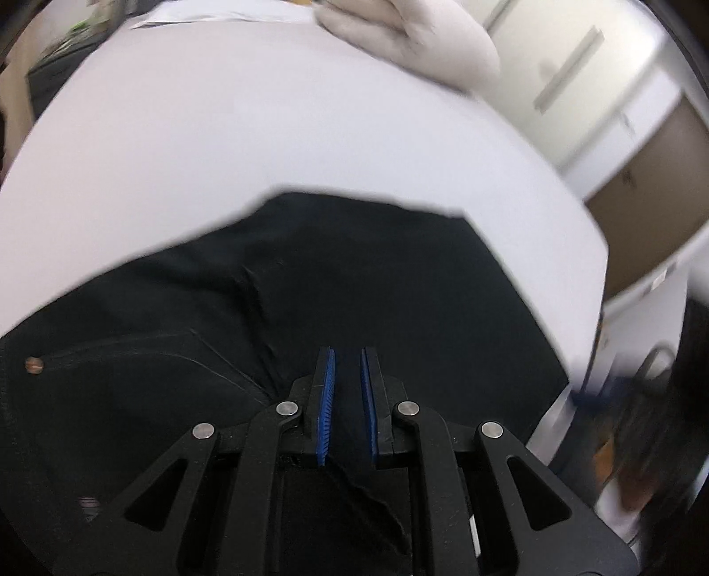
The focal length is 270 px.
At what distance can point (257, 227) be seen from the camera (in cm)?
20.3

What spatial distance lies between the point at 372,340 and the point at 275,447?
0.136 metres

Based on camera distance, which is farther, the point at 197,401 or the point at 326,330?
the point at 326,330

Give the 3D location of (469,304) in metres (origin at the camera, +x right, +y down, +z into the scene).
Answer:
(0.115, 0.013, 0.246)

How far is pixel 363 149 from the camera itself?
30.1 centimetres

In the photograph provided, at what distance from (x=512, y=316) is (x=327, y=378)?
0.818ft

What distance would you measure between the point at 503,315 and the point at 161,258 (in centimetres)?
31.8

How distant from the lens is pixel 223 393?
14.0cm

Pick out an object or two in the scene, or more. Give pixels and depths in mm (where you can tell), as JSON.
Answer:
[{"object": "copper button", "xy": [34, 363]}, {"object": "white table", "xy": [265, 132], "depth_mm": 254}]

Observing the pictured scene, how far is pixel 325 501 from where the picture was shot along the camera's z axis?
0.129 meters

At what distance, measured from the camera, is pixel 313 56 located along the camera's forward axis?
470mm

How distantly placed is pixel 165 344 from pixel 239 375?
53 millimetres

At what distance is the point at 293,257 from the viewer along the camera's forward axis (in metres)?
0.203

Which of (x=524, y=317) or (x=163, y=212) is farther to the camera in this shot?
(x=524, y=317)

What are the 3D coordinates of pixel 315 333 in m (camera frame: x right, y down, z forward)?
(-0.023, 0.029, 0.179)

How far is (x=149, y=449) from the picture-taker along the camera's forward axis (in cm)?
10.4

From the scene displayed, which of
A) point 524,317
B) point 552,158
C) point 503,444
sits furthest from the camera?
point 552,158

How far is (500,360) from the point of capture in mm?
227
